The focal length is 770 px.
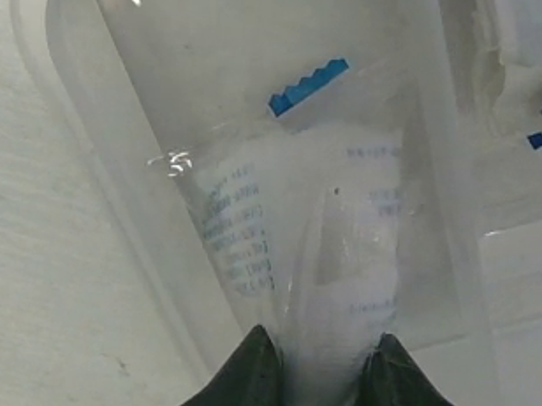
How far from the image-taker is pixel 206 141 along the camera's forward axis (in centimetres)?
14.8

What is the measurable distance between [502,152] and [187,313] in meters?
0.08

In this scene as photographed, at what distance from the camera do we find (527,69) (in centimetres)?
13.6

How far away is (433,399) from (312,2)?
0.07m

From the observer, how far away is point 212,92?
14.3 cm

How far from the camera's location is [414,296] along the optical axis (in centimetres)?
17.1

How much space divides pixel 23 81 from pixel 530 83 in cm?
9.1

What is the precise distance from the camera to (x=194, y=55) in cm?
13.9

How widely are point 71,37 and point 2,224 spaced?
0.04 m

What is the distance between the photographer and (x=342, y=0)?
0.445ft

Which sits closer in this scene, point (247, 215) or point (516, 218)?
point (247, 215)

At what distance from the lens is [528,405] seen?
196 mm

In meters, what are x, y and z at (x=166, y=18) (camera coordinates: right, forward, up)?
(-0.018, 0.136, 0.032)

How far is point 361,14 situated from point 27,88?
0.06m

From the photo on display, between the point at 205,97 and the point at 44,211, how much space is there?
0.04 meters

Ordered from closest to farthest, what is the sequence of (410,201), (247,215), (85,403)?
(247,215)
(410,201)
(85,403)

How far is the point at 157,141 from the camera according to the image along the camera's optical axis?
0.15 m

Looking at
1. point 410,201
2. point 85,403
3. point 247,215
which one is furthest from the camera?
point 85,403

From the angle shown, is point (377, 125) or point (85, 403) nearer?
point (377, 125)

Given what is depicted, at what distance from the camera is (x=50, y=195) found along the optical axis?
0.15m

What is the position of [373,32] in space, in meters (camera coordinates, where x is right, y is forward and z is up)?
(0.019, 0.139, 0.031)

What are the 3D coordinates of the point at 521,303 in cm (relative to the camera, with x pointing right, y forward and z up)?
(5.9, 17.5, -2.4)

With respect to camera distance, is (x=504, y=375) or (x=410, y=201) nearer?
(x=410, y=201)
